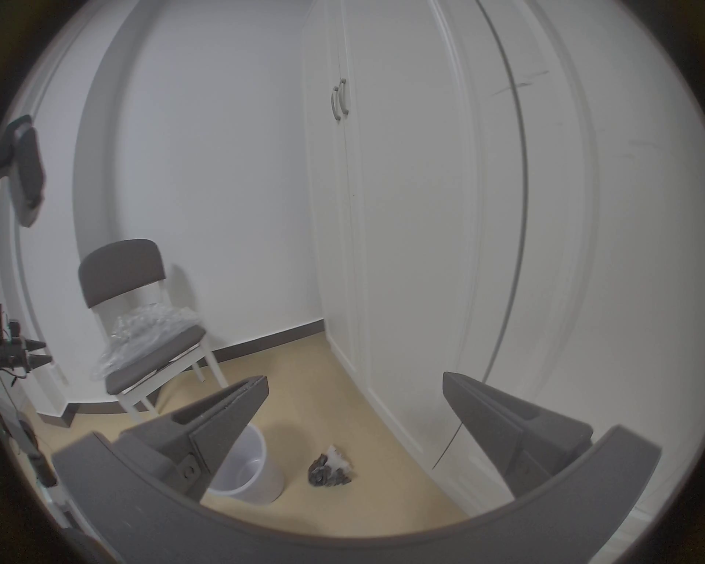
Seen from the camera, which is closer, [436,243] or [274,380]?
[436,243]

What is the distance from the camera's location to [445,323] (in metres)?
0.29

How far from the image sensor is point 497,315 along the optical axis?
20.2 centimetres

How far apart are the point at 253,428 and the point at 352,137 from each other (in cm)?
79.6

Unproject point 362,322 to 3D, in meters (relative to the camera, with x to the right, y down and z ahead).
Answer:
(0.030, 0.120, 0.568)

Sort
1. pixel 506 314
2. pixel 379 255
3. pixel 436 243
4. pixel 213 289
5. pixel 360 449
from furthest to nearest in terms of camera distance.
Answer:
pixel 213 289, pixel 360 449, pixel 379 255, pixel 436 243, pixel 506 314

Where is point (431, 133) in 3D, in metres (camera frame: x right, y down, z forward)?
(0.113, -0.213, 0.217)

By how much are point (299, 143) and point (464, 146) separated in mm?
972

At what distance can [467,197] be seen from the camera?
0.673ft

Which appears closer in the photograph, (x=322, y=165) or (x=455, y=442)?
(x=455, y=442)

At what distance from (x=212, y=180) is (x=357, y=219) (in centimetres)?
80.9

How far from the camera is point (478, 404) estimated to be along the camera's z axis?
0.06 meters

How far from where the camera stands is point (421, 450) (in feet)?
1.34

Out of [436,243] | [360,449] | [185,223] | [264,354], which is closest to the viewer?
[436,243]

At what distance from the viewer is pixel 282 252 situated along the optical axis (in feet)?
3.26

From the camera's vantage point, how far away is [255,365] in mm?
961

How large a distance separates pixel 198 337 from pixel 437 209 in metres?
0.73

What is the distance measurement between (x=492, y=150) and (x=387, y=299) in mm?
335

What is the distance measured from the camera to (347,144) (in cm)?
41.0

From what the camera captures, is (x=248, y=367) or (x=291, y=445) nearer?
(x=291, y=445)

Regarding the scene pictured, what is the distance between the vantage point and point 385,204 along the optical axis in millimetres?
354

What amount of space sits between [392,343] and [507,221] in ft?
1.17

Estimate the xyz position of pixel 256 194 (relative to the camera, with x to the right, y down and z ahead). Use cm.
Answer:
(-48.4, -44.2, 84.0)
